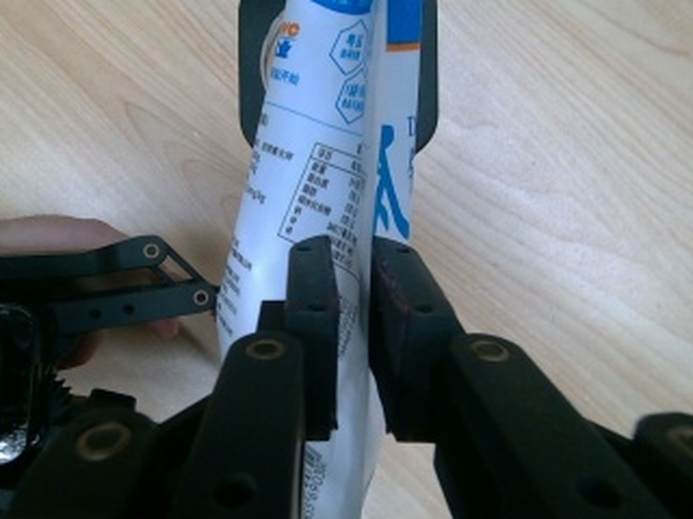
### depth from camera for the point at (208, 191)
9.9 in

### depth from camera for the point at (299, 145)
4.7 in

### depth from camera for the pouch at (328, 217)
4.7 in

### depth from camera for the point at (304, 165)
4.7 in

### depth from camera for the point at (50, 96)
9.7 in

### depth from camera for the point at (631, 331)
10.4 in

